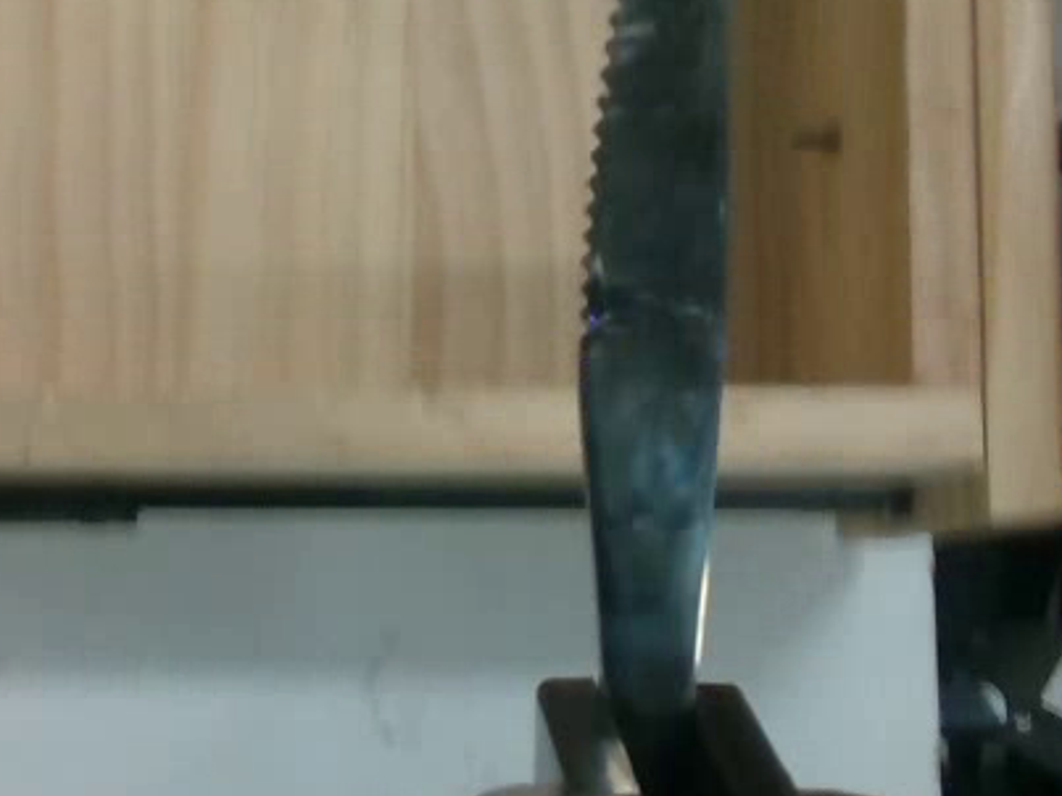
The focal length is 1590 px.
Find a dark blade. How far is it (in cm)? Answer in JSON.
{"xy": [652, 357], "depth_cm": 16.8}
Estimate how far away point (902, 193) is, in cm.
35.4
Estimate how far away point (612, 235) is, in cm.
16.8
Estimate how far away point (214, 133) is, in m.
0.437
